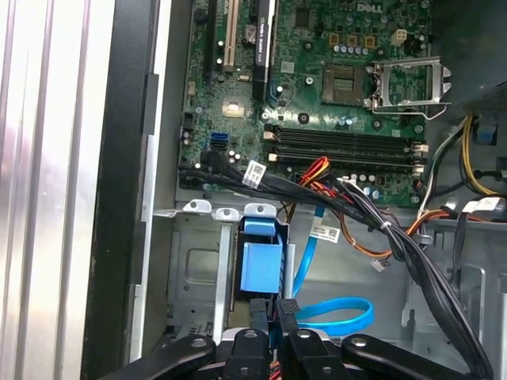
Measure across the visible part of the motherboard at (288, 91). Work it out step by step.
Actual size ≈ 25.1 cm
Edges: (186, 81), (443, 107)
Apparent size = √((443 - 186)² + (107 - 81)²) = 258 px
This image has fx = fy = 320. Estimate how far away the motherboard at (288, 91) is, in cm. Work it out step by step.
Depth = focal length × actual size / apparent size = 320 × 25.1 / 258 = 31.1 cm
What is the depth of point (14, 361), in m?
0.323
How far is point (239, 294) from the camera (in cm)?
17.5
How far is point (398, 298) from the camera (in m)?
0.330
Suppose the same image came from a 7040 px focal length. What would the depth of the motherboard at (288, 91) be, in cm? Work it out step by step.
Depth = focal length × actual size / apparent size = 7040 × 25.1 / 258 = 684.9 cm
